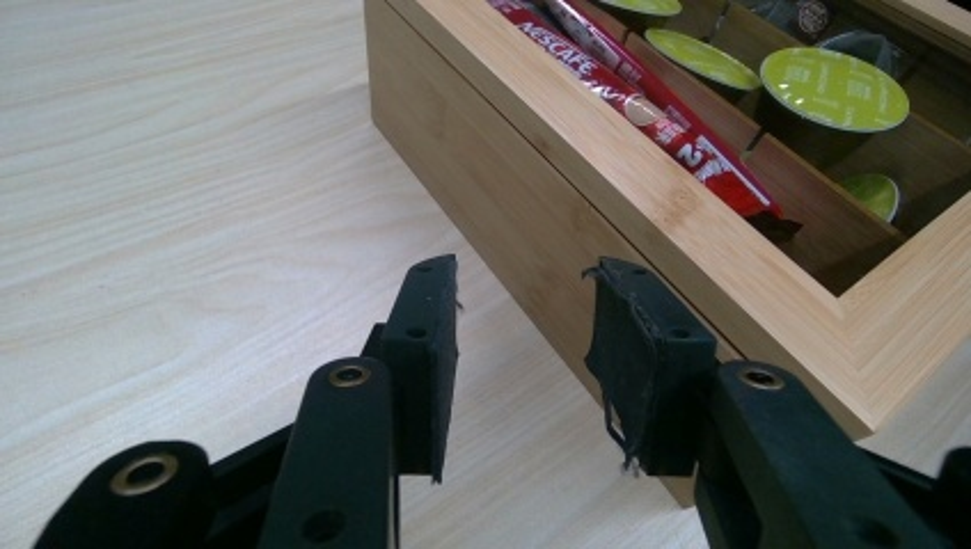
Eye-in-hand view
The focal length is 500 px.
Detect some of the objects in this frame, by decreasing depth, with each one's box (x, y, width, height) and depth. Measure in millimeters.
1. wooden box: [366, 0, 605, 437]; 158 mm
2. red coffee stick packet: [488, 0, 311, 240]; 153 mm

